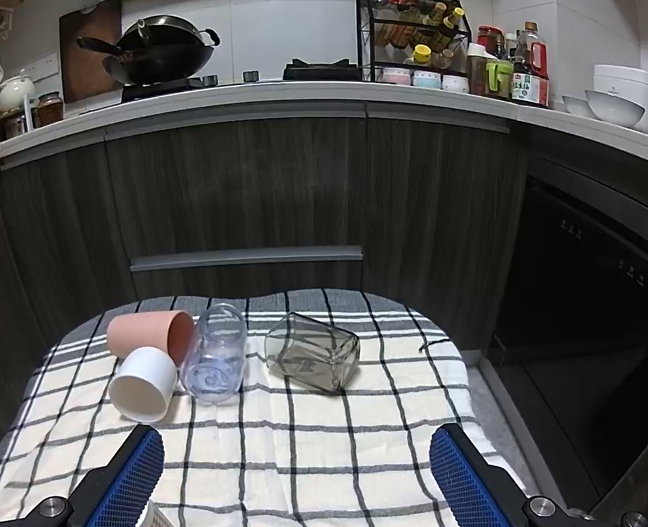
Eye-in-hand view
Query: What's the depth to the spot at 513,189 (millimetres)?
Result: About 889 millimetres.
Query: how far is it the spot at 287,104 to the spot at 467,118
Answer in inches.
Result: About 16.3 inches.
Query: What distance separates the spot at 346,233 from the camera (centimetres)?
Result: About 91.8 centimetres.
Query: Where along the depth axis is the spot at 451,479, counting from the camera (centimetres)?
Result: About 8.7 centimetres.
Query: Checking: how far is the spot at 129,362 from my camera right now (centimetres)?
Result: About 35.5 centimetres.
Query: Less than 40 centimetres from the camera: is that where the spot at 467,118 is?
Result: No.
